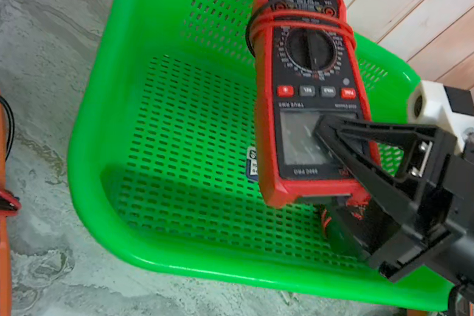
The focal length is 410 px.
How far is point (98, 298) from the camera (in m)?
0.300
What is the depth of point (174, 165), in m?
0.374
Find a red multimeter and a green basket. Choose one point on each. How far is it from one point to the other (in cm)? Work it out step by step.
Red multimeter: at (302, 42), depth: about 29.1 cm
Green basket: at (168, 204), depth: about 35.6 cm
Offset in the image plane: about 16.7 cm
Depth offset = 35.6 - 29.1 = 6.5 cm
Total distance = sqrt(offset in the image plane^2 + depth offset^2) = sqrt(16.7^2 + 6.5^2) = 17.9 cm
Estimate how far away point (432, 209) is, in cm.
22.8
